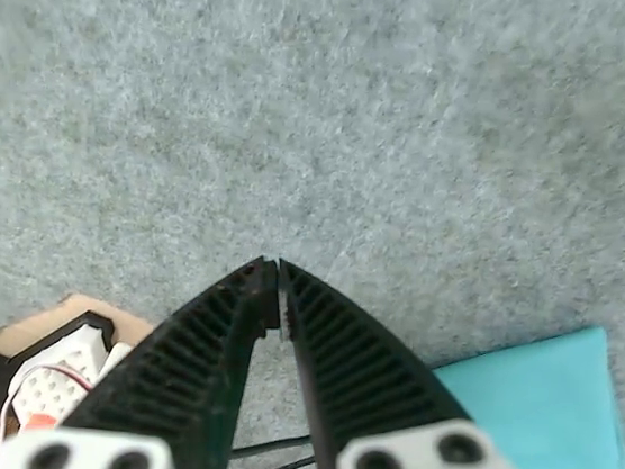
1. What is the depth value of the teal shirt at pixel (533, 406) in centimeters? Leave out the unit.
27.9
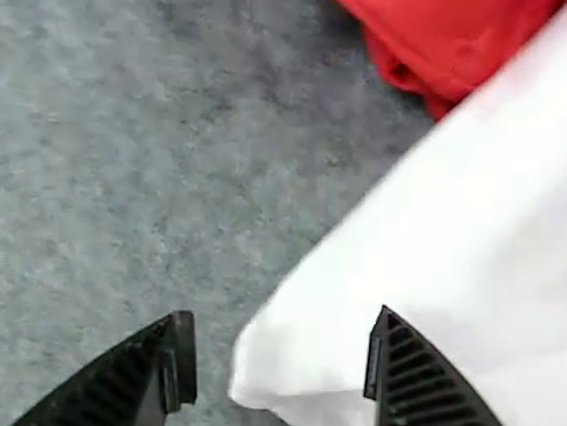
2. What is the depth value of the white shirt at pixel (506, 224) in centimeters? Leave out the unit.
17.2
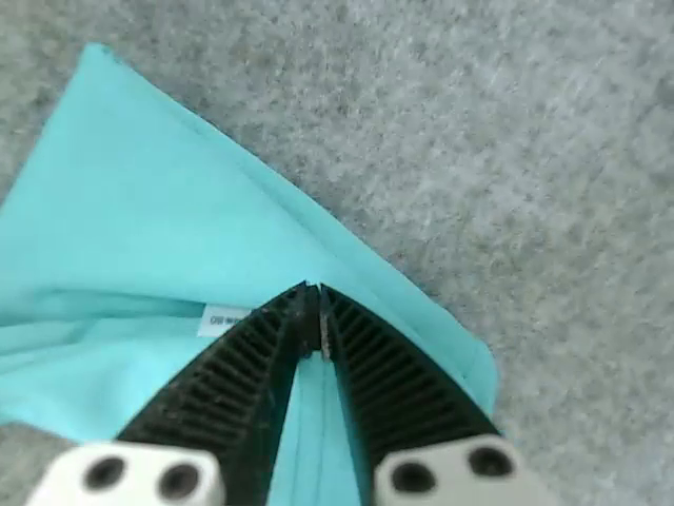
3. What is the depth value of the teal shirt at pixel (138, 233) in centimeters? Leave out the unit.
15.2
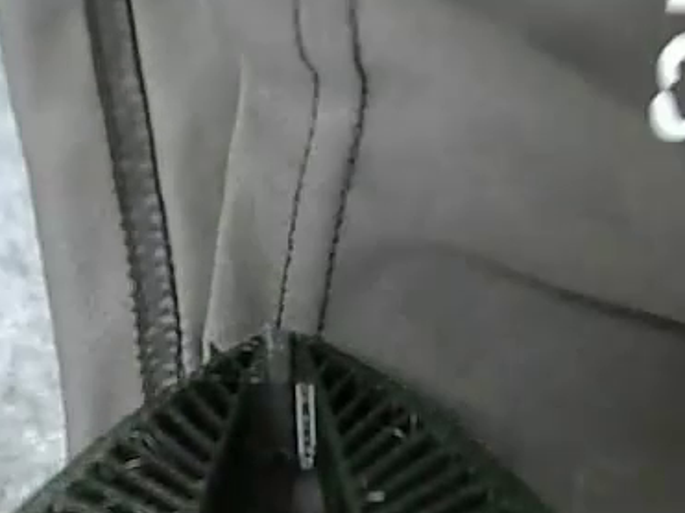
4. What is the depth value of the dark olive shirt at pixel (497, 120) in centimeters? Leave out the unit.
11.9
